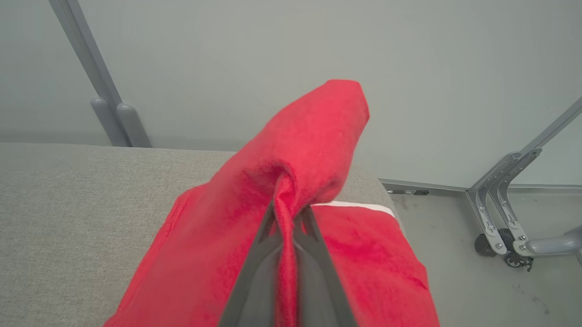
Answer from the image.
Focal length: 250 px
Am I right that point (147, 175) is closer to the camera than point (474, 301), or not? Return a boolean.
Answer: true
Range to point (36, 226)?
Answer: approx. 0.228 metres
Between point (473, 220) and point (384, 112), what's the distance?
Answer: approx. 0.498 metres
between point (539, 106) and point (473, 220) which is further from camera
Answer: point (473, 220)
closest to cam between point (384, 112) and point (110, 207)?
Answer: point (110, 207)
